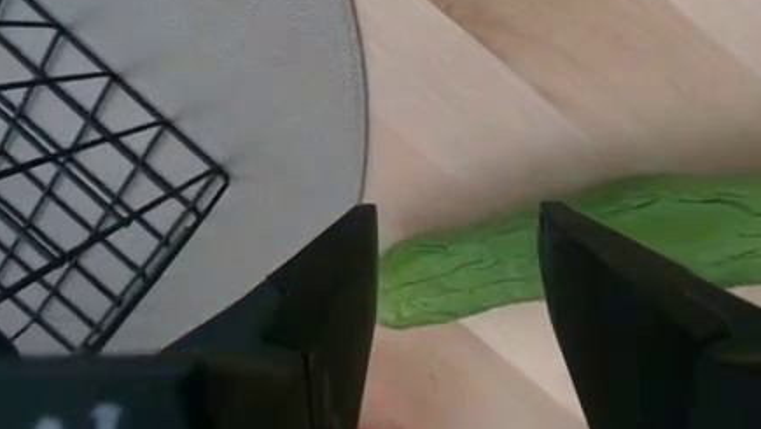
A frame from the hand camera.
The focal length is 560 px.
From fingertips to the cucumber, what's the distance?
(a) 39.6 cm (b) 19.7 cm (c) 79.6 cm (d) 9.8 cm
(d)
